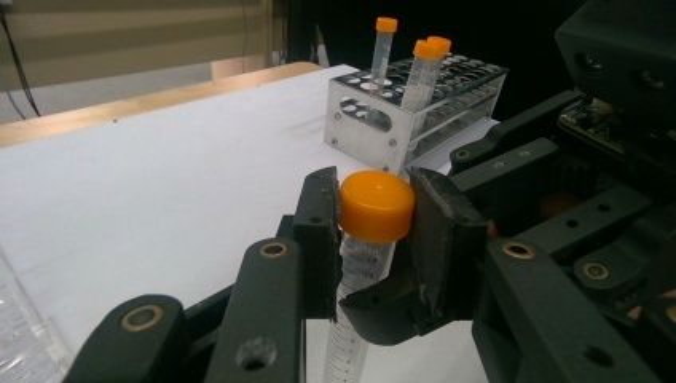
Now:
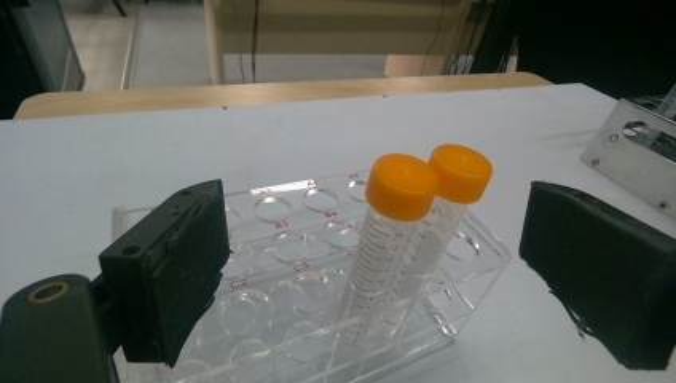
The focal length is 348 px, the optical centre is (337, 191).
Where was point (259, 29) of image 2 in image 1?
[22, 59]
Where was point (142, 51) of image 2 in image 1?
out of view
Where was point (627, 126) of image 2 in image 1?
[343, 104]
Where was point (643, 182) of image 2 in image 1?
[368, 152]
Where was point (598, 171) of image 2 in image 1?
[339, 149]
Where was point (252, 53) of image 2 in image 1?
[24, 88]
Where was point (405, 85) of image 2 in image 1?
[160, 100]
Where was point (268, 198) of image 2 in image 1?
out of view
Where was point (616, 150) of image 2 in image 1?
[343, 127]
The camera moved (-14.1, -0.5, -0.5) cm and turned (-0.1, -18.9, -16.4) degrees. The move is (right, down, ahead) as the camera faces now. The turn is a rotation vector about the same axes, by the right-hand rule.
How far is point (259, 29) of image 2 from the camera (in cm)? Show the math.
Same point in image 1: (22, 59)
Lens distortion: small
Without the rotation = (22, 59) rotated by (0.1, 18.9, 16.4) degrees = (224, 28)
Parallax in x = 224 − 259 = -35 px
Pixels from centre = 224 − 337 = -113 px
Depth = (focal length × move right − pixels from centre × move ahead) ÷ parallax = (348 × (-14.1) − (-113) × (-0.5)) ÷ (-35) = (-4906.8 − 56.5) ÷ (-35) = -4963.3 ÷ (-35) = 141.8 cm
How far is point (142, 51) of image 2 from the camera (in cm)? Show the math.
Same point in image 1: out of view, so can't triangulate
Estimated depth ≈ 223.5 cm
